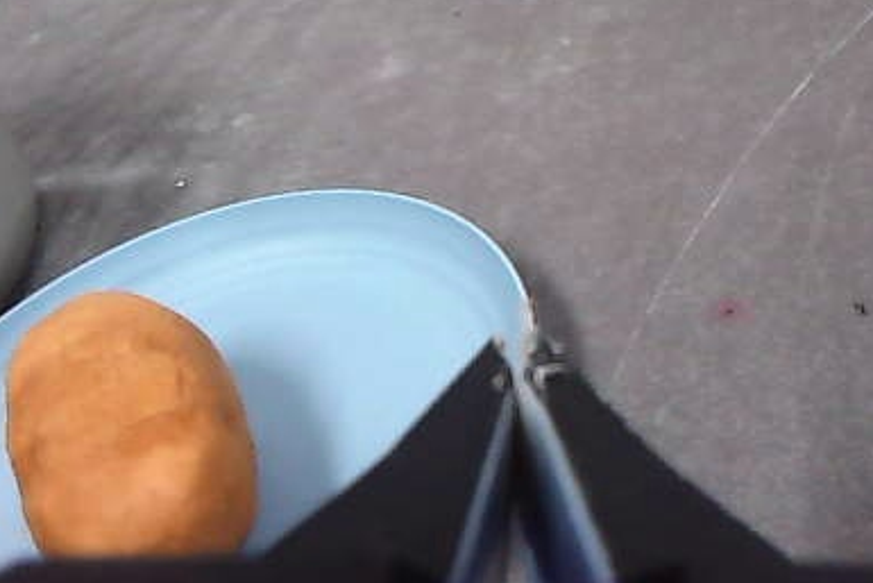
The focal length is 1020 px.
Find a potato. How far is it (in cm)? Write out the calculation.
Position in the image: (130, 445)
Endpoints: (7, 427), (242, 418)
Size in the image = √((242 - 7)² + (427 - 418)²) = 235 px
Actual size ≈ 5.6 cm
Depth = focal length · actual size / size in the image = 1020 · 5.6 / 235 = 24.3 cm
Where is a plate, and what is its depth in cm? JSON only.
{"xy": [348, 302], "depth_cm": 34.1}
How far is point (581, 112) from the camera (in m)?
0.42
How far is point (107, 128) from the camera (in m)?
0.51
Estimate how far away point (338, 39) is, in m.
0.54
